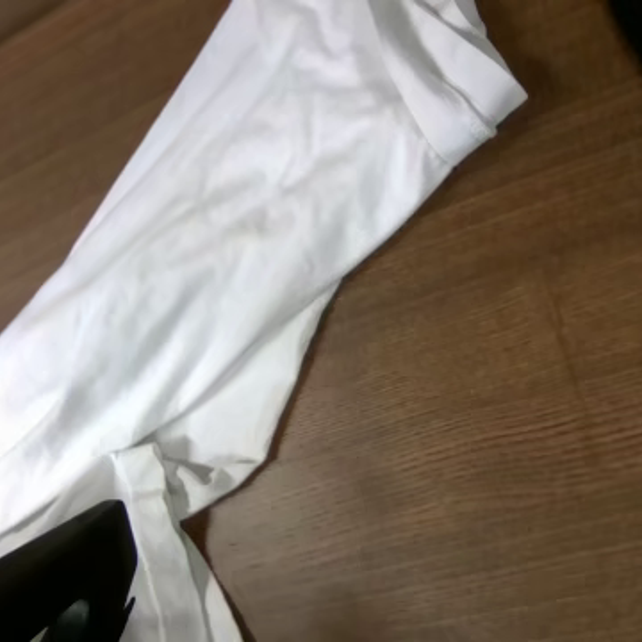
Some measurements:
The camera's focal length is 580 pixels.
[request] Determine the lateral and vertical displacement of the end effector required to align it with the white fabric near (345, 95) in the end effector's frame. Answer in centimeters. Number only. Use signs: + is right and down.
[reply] [-3.4, -5.3]
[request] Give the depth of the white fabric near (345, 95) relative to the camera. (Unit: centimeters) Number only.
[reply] 29.7
